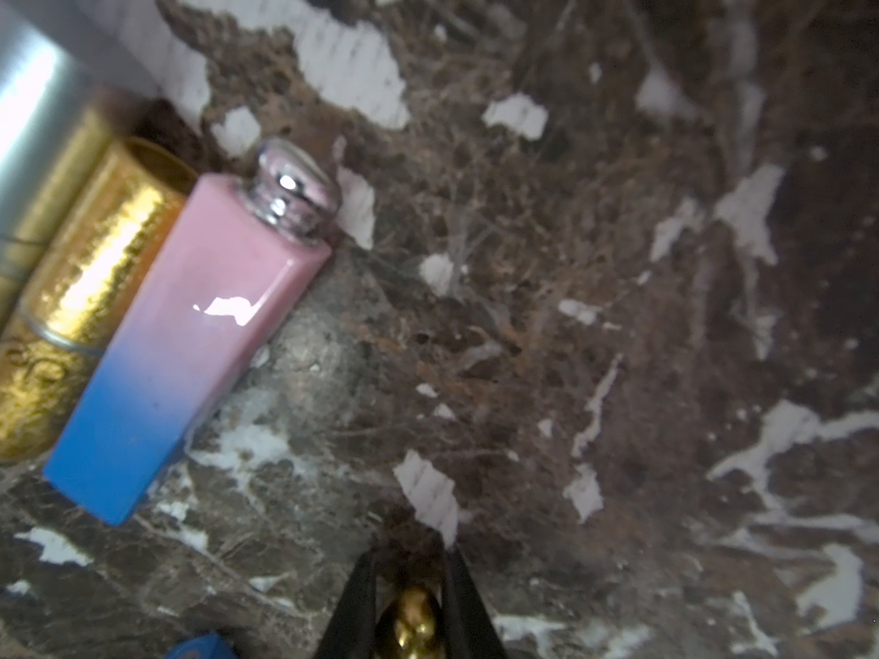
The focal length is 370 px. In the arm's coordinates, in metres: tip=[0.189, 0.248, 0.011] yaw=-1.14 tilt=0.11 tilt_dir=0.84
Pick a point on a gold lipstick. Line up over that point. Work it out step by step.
Gold lipstick: at (412, 622)
Going straight down, the gripper lands at: (410, 531)
Error right in the picture ~ 0.001 m
Error up in the picture ~ -0.007 m
Picture right, in the arm's axes = (cos(yaw), sin(yaw)) = (cos(-1.14), sin(-1.14)) = (0.418, -0.909)
Picture up, in the arm's axes = (-sin(yaw), cos(yaw)) = (0.909, 0.418)
Move = error right * picture right + error up * picture up = 0.001 * (0.418, -0.909) + (-0.007) * (0.909, 0.418) = (-0.006, -0.004) m
Target = tip + move = (0.189, 0.248) + (-0.006, -0.004) = (0.183, 0.244) m
Length of the move = sqrt((-0.006)**2 + (-0.004)**2) = 0.007 m
Lined up to begin with (within 0.02 m)? 0.007 < 0.02, so yes
